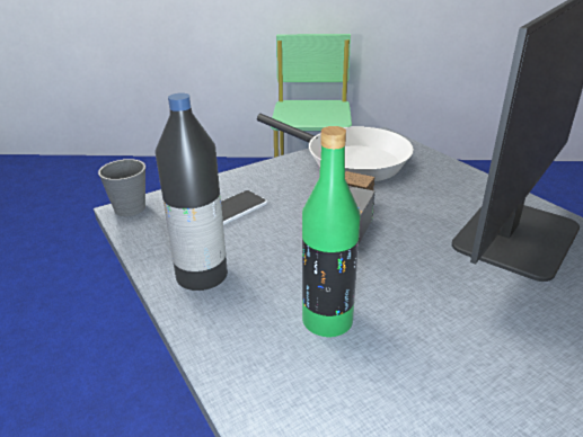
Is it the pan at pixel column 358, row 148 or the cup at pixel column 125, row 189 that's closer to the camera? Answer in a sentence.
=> The pan at pixel column 358, row 148 and the cup at pixel column 125, row 189 differ in depth, and the closer of them is the cup.
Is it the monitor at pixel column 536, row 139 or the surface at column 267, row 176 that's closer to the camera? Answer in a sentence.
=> The monitor at pixel column 536, row 139 and the surface at column 267, row 176 differ in depth, and the closer of them is the monitor at pixel column 536, row 139.
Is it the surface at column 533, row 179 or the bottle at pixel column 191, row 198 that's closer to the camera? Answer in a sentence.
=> The surface at column 533, row 179 and the bottle at pixel column 191, row 198 differ in depth, and the closer of them is the bottle at pixel column 191, row 198.
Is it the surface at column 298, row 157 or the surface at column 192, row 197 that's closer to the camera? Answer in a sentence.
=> The surface at column 298, row 157 and the surface at column 192, row 197 differ in depth, and the closer of them is the surface at column 192, row 197.
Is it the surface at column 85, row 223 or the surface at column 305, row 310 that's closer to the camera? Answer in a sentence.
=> The surface at column 85, row 223 and the surface at column 305, row 310 differ in depth, and the closer of them is the surface at column 305, row 310.
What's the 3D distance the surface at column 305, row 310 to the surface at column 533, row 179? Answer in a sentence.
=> The vector from the surface at column 305, row 310 to the surface at column 533, row 179 has a length of 46.2 centimetres.
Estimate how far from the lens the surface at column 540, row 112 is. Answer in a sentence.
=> The camera is separated from the surface at column 540, row 112 by 73.7 centimetres.
